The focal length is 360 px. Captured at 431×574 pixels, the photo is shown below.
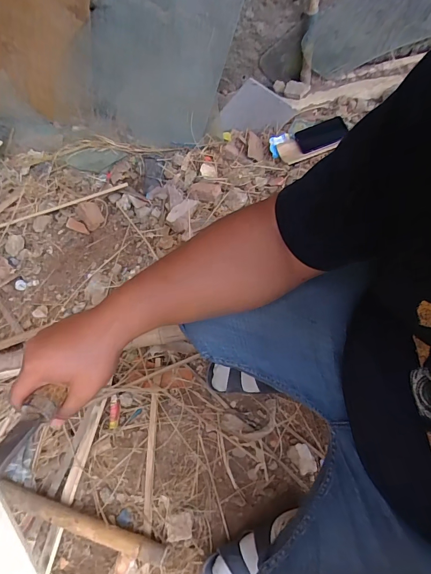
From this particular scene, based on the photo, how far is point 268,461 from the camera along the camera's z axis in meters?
0.74

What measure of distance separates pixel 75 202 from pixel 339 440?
91.9cm

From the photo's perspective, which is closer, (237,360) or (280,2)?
(237,360)

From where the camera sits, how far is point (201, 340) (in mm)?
476

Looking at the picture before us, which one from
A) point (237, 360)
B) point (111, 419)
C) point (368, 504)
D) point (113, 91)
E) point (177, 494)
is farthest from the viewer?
point (113, 91)

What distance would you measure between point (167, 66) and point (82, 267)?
62.9cm

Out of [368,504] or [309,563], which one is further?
[368,504]

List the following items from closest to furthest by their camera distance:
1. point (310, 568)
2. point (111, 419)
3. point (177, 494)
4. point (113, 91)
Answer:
point (310, 568) < point (177, 494) < point (111, 419) < point (113, 91)

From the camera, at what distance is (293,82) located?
106.6 cm

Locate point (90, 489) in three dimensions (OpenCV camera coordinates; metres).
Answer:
(-0.257, 0.418, 0.736)

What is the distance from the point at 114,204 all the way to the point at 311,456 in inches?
33.18

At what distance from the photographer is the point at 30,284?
972mm

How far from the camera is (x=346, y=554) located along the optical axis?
354 mm

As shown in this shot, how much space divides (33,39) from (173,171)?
469 mm

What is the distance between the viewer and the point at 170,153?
3.501ft

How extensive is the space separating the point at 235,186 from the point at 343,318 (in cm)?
64.6

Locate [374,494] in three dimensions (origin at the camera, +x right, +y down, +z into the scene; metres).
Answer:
(0.177, 0.231, 0.396)

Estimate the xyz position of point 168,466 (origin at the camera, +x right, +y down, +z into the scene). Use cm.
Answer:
(-9.9, 37.9, 75.3)

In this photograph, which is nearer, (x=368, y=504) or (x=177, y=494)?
(x=368, y=504)

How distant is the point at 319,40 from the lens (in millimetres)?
951

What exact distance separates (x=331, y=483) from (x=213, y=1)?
1054mm

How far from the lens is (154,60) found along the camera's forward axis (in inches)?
39.64

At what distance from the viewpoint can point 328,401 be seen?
1.489ft
